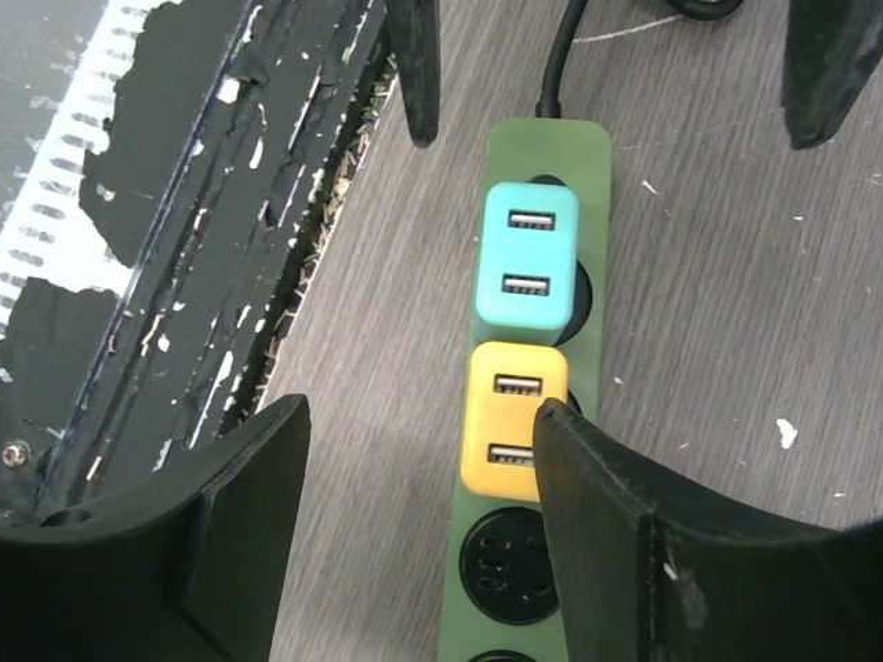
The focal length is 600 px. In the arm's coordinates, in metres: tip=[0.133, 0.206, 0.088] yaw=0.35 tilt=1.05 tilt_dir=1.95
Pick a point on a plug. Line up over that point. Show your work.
Plug: at (523, 299)
Spot straight below the gripper: (430, 421)
Offset right in the picture ≈ 0.027 m
Offset up in the picture ≈ 0.028 m
Picture right, in the arm's axes = (cos(yaw), sin(yaw)) = (cos(0.35), sin(0.35)) = (0.939, 0.343)
Picture up, in the arm's axes = (-sin(yaw), cos(yaw)) = (-0.343, 0.939)
Move = offset right × picture right + offset up × picture up = 0.027 × (0.939, 0.343) + 0.028 × (-0.343, 0.939) = (0.016, 0.036) m
New position = tip + move = (0.133, 0.206) + (0.016, 0.036) = (0.149, 0.242) m
Length of the move = √(0.016² + 0.036²) = 0.039 m
Already lined up (within 0.02 m)? 0.039 ≥ 0.02, so no
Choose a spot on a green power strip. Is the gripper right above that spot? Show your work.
Green power strip: at (559, 148)
Spot straight below the gripper: (430, 421)
Offset right in the picture ≈ 0.047 m
Offset up in the picture ≈ 0.095 m
Picture right, in the arm's axes = (cos(yaw), sin(yaw)) = (cos(0.35), sin(0.35)) = (0.939, 0.343)
Picture up, in the arm's axes = (-sin(yaw), cos(yaw)) = (-0.343, 0.939)
Move = offset right × picture right + offset up × picture up = 0.047 × (0.939, 0.343) + 0.095 × (-0.343, 0.939) = (0.012, 0.105) m
New position = tip + move = (0.133, 0.206) + (0.012, 0.105) = (0.145, 0.311) m
Length of the move = √(0.012² + 0.105²) = 0.106 m
Lined up (within 0.02 m)? 0.106 ≥ 0.02, so no
